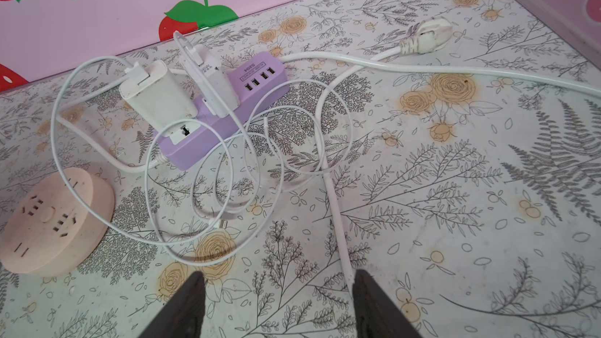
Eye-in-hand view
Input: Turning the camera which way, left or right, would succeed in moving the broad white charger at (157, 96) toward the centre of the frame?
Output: left
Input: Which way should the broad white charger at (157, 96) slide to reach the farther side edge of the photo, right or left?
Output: right
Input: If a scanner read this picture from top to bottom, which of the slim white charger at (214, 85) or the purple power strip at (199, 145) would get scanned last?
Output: the purple power strip
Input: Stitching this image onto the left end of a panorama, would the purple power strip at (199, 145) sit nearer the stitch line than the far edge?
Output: no
